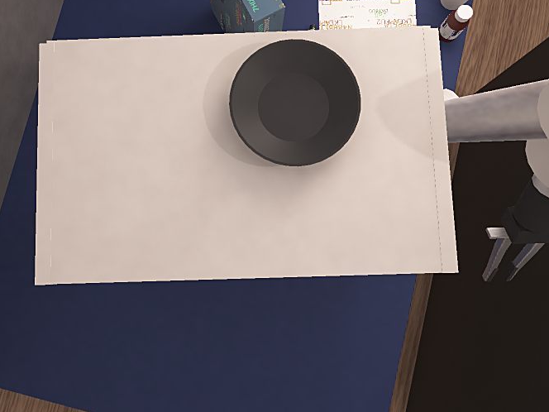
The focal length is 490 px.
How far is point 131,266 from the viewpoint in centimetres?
54.1

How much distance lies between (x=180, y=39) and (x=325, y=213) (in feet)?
0.87

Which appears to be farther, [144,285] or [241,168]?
[144,285]

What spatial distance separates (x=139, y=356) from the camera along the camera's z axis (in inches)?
38.87

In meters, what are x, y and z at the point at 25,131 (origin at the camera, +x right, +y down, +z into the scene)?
(-0.537, -0.161, 1.029)

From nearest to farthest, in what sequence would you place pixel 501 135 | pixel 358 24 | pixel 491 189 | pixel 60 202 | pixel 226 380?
pixel 60 202 < pixel 501 135 < pixel 226 380 < pixel 358 24 < pixel 491 189

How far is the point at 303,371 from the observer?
100.1 cm

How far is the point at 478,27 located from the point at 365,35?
5.209 ft

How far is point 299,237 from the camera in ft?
1.82

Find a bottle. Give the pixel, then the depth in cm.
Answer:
(455,23), 103.0 cm

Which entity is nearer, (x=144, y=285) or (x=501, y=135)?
(x=501, y=135)

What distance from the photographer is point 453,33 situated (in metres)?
1.06

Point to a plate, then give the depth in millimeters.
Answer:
(294, 103), 568 millimeters

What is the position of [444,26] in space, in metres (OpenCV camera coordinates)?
(0.353, -0.373, 1.062)

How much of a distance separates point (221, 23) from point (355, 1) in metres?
0.30

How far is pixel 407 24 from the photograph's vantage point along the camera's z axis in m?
1.10

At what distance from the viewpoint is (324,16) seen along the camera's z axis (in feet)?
3.58

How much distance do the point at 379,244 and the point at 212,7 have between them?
0.73 metres

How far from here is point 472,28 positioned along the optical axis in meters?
1.94
